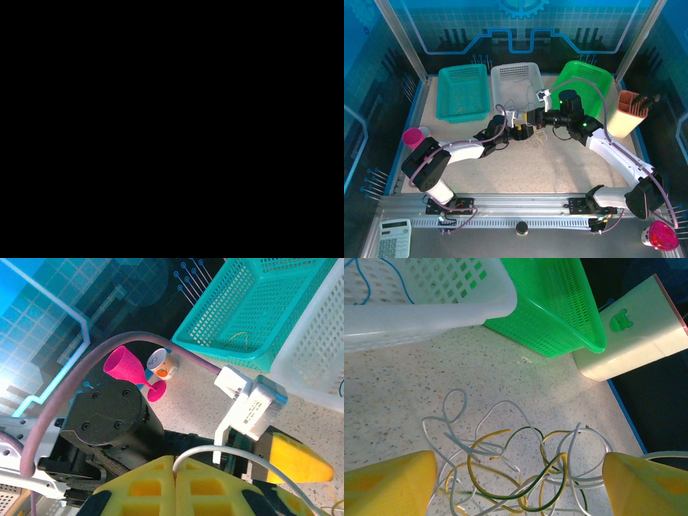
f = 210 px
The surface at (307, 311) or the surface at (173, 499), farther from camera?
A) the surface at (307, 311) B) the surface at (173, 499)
A)
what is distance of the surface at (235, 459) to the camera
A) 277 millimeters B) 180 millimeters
B)
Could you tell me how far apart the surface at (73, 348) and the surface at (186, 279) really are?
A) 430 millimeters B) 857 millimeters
A)
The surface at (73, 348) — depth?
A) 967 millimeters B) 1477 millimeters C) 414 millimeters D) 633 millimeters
D)
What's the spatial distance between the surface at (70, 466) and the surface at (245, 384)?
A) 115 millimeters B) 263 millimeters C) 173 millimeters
C)
